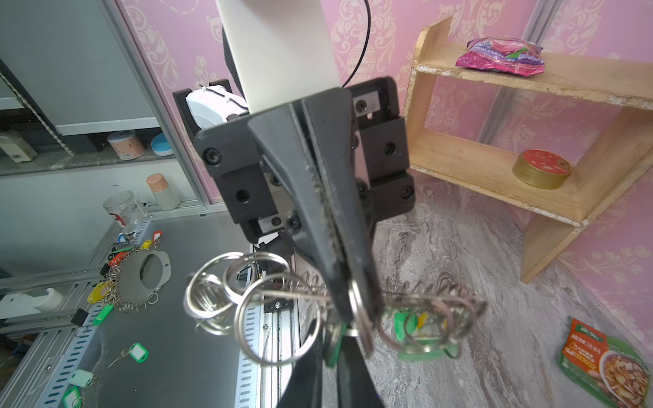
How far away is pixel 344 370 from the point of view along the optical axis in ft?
0.222

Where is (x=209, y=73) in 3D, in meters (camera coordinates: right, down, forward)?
(-0.302, -0.298, 0.581)

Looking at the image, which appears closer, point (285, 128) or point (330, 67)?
point (285, 128)

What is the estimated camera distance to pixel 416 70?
47.0 centimetres

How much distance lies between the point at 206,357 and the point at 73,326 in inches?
13.42

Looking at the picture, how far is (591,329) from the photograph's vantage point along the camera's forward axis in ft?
1.649

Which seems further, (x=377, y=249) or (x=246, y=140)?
(x=377, y=249)

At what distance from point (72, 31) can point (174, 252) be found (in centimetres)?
54.9

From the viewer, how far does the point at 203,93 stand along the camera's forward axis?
36.3cm

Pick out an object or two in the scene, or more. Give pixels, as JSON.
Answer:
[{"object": "green key", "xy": [335, 347]}]

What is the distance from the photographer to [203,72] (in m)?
0.577

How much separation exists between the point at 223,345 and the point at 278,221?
509 millimetres

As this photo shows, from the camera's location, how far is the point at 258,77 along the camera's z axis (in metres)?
0.105

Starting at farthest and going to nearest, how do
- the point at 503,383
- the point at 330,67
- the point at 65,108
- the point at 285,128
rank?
the point at 65,108 → the point at 503,383 → the point at 330,67 → the point at 285,128

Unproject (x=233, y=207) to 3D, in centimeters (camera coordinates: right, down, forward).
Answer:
(-4.9, 0.4, 11.9)

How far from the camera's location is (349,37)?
0.582m

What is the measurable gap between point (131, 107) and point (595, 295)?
1.308 m

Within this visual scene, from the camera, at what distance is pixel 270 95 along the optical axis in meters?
0.111
